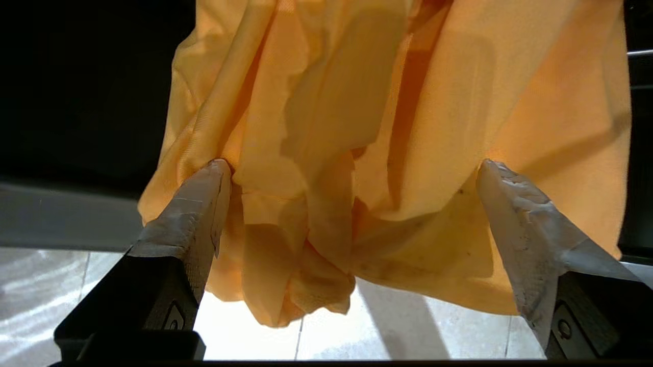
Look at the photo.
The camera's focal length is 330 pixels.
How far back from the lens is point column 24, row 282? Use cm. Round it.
50
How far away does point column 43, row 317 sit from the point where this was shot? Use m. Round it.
0.50
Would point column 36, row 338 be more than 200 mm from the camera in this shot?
yep
